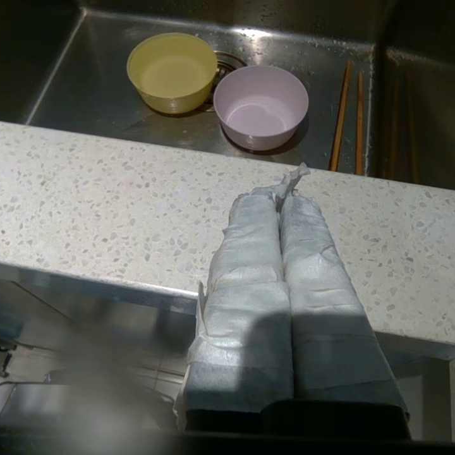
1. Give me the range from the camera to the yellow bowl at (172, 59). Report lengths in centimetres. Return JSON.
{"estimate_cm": 57.1}
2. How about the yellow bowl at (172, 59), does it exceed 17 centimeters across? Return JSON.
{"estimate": false}
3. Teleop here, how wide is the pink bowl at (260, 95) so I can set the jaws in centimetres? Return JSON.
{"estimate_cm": 12.1}
